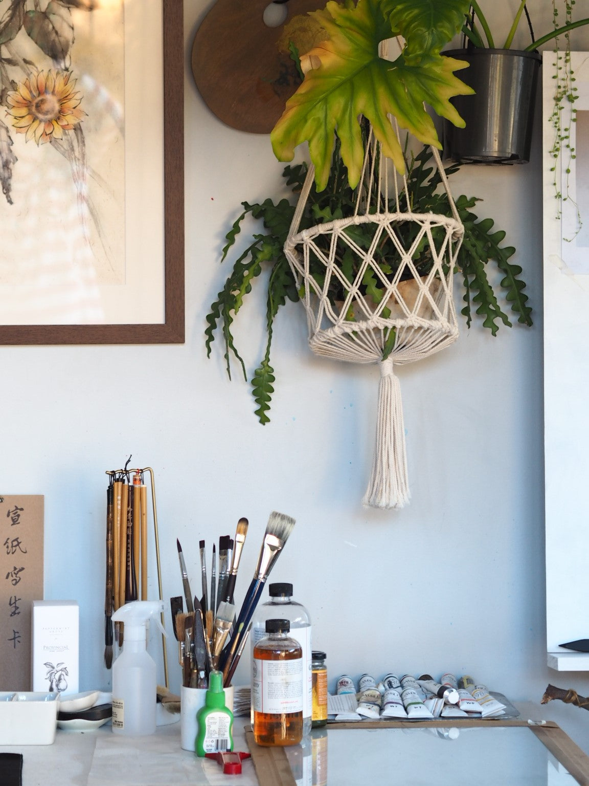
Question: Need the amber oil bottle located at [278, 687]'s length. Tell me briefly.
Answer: Best guess, 0.16 metres.

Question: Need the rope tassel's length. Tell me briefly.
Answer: Best guess, 0.22 metres.

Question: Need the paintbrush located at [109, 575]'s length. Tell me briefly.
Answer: Best guess, 0.27 metres.

